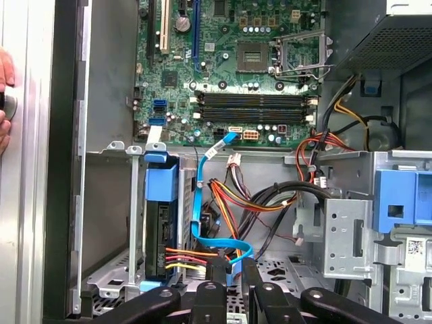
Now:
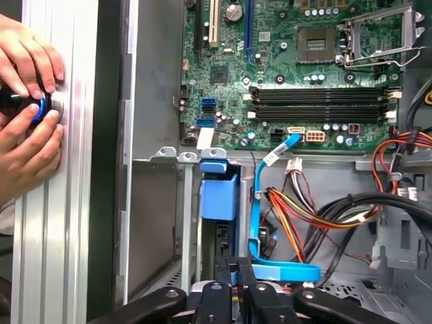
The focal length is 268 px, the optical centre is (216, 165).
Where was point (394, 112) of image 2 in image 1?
[313, 116]
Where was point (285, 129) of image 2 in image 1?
[226, 129]
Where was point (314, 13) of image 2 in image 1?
[251, 30]
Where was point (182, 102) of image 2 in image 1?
[135, 102]
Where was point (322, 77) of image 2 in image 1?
[257, 84]
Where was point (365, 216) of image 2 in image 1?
[288, 201]
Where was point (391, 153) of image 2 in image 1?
[311, 150]
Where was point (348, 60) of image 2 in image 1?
[278, 71]
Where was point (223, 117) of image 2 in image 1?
[172, 117]
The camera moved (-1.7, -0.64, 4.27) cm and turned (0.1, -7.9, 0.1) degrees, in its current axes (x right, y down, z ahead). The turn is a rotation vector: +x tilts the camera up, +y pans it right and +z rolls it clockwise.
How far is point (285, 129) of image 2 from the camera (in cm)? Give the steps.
Same point in image 1: (226, 129)
Lens distortion: small
Corrected for the turn = (226, 129) rotated by (-0.1, 7.9, -0.1) degrees = (263, 129)
Parallax in x = 263 - 285 = -22 px
Pixels from centre = 263 - 216 = 47 px
Depth = (focal length * move right - pixels from centre * move ahead) / parallax = (268 * (-1.7) - 47 * 4.27) / (-22) = (-455.6 - 200.69) / (-22) = -656.29 / (-22) = 29.8 cm
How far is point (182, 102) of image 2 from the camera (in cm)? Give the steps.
Same point in image 1: (135, 102)
Lens distortion: small
Corrected for the turn = (135, 102) rotated by (-0.1, 7.9, -0.1) degrees = (174, 105)
Parallax in x = 174 - 182 = -8 px, too small to triangulate
Depth ≈ 31.9 cm
